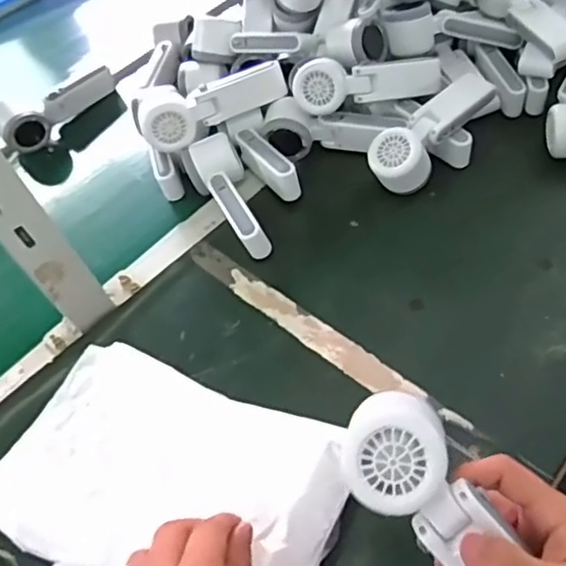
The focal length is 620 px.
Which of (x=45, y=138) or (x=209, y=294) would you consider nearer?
(x=209, y=294)

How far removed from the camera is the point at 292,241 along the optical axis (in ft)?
2.122

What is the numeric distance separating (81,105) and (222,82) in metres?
0.271

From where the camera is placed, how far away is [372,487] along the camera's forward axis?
34.5 centimetres

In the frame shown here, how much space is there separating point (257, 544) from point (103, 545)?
0.109 metres

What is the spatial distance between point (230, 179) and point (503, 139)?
1.029 feet

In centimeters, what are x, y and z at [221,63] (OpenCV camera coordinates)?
(-7.8, -28.0, 77.3)

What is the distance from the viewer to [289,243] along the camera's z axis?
64.5 centimetres

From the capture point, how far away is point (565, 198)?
61.7 centimetres

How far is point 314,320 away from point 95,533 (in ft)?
0.797

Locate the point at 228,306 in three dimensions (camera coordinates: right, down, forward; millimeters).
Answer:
(-52, 21, 614)

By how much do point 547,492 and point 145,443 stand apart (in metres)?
0.288

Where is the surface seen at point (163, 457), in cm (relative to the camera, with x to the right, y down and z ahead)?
(-8.7, 12.7, 48.4)

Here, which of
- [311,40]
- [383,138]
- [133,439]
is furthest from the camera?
[311,40]

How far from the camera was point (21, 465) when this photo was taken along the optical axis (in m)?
0.483

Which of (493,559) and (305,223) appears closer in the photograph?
(493,559)

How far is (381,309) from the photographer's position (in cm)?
58.1

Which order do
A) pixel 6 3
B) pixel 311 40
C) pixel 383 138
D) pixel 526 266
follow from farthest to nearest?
pixel 6 3
pixel 311 40
pixel 383 138
pixel 526 266

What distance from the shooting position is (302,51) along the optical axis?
2.438 ft

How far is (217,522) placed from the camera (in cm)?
38.5

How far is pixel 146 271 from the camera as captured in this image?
2.159ft

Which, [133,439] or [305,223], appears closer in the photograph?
[133,439]

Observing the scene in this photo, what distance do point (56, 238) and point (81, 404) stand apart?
5.47 inches
